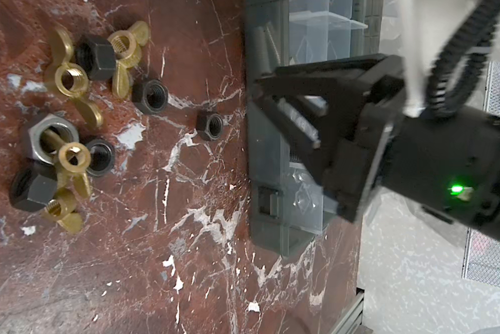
distance from camera to the nut at pixel 34,182? No need to be exact.
=> 16 cm.
Judging by the image, how wide do you think the nut at pixel 34,182 is? No need to be exact.
=> 2 cm.
how far away is the grey organizer box from the camera in this shot
No need to be exact.
=> 33 cm.
